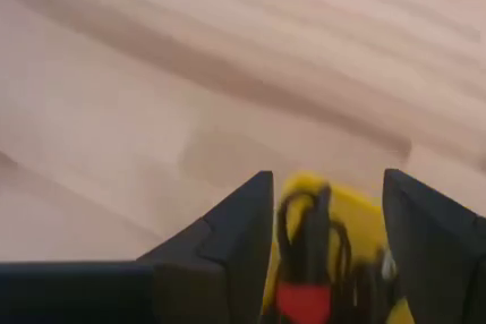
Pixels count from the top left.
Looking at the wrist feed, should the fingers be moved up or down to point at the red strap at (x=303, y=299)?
down

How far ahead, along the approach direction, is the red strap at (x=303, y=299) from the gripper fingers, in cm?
4.8 cm

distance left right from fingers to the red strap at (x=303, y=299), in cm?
left 0.7 cm

